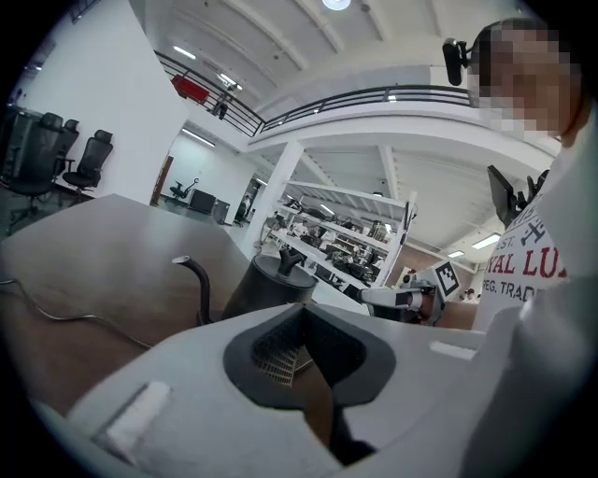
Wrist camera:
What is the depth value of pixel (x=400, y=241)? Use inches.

approximately 40.1 in

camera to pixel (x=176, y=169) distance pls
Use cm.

approximately 326.5 cm

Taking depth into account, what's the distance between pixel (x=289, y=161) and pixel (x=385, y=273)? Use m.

approximately 2.194 m

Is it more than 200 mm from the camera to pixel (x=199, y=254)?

yes

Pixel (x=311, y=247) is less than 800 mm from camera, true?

no

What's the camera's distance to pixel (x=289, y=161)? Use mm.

approximately 2274 mm

